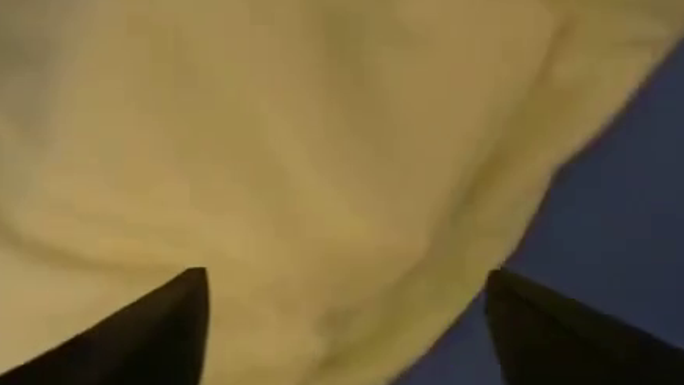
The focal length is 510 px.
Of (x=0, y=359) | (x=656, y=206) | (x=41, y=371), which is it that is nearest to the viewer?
(x=41, y=371)

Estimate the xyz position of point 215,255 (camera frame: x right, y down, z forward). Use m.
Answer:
(-0.051, 0.025, 0.199)

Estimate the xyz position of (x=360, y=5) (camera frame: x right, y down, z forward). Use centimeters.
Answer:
(0.6, -6.6, 18.2)

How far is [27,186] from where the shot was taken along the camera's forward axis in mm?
226

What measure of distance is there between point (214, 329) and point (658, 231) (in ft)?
0.519

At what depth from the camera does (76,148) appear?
21.7 centimetres

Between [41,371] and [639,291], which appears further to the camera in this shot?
[639,291]

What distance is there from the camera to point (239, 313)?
19.4 cm

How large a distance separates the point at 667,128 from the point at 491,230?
60 millimetres

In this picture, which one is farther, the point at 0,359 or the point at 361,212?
the point at 0,359

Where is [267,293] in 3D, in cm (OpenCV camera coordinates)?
(-2.9, 3.8, 19.1)

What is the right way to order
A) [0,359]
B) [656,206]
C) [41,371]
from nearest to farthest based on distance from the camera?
1. [41,371]
2. [656,206]
3. [0,359]

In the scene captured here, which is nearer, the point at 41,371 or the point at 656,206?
the point at 41,371

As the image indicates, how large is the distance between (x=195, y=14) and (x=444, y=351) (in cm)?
16.0

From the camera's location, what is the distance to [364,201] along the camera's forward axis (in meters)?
0.178

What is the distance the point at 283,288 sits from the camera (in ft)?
0.622

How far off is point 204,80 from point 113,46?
4.6 cm

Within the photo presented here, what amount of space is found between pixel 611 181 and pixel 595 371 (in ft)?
0.358

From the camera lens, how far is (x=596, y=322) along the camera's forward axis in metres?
0.080

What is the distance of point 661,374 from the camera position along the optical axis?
6.5 cm

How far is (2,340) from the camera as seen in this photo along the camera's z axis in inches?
9.32

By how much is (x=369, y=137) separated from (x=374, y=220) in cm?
3.0

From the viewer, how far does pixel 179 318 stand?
0.266 ft
